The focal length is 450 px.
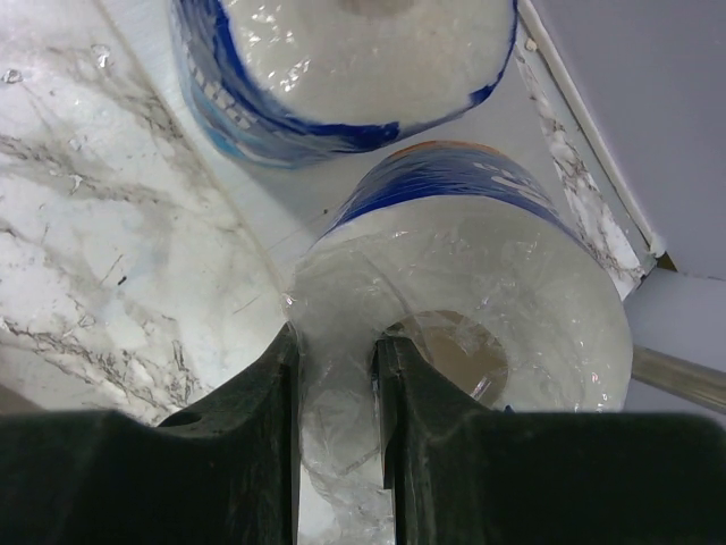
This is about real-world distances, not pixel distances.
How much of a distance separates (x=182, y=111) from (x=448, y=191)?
14.9 cm

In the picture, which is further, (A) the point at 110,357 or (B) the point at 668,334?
(B) the point at 668,334

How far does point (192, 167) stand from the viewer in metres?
0.27

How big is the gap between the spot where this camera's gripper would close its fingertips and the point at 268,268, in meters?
0.17

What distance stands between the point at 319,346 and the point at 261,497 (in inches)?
2.43

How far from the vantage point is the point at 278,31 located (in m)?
0.12

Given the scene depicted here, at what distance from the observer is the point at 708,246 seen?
432 mm

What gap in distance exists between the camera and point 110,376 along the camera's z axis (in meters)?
0.27

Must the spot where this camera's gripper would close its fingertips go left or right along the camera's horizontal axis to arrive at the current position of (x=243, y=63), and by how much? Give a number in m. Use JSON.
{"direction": "left", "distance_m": 0.025}

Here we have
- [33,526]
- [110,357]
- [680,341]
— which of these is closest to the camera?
[33,526]

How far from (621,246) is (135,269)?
42.9cm

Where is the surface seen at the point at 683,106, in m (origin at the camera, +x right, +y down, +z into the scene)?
(0.245, -0.130, 0.340)

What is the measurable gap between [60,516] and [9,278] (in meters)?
0.28

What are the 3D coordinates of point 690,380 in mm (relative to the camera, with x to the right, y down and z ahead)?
(208, 68, 283)

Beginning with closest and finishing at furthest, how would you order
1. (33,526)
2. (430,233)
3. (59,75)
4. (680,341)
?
1. (33,526)
2. (430,233)
3. (59,75)
4. (680,341)

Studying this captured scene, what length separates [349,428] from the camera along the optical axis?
136 mm

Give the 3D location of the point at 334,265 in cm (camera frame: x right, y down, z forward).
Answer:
(-0.9, -0.3, 12.6)

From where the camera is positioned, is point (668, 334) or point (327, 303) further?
point (668, 334)

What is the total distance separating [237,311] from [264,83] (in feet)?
0.67

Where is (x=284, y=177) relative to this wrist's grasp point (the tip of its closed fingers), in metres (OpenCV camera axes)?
(-0.035, -0.069, 0.083)

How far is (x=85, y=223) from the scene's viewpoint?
256 mm

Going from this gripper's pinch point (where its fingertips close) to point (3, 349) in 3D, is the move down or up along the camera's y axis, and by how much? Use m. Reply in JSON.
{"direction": "down", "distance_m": 0.024}

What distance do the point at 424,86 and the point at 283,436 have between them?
107 mm

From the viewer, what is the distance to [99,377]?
0.888ft

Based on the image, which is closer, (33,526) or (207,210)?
(33,526)

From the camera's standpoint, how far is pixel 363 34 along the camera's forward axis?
4.97 inches

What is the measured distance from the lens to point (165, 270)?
27.7 cm
